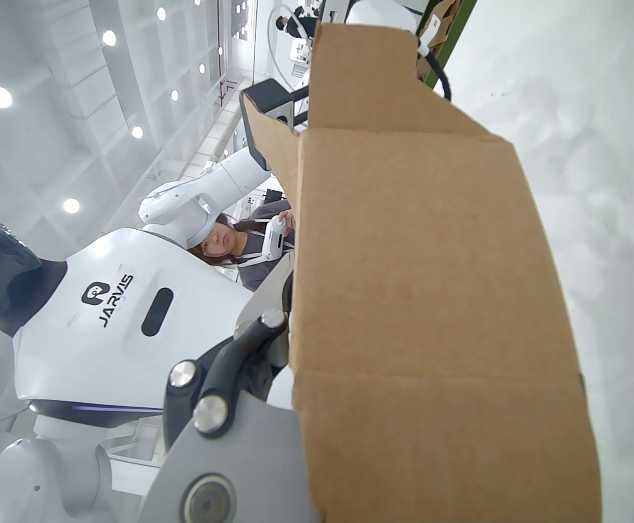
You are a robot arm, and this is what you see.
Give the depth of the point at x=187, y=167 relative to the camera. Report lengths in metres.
5.88 m
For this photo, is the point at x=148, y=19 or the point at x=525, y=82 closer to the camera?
the point at x=525, y=82
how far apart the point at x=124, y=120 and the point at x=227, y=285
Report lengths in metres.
5.70 m
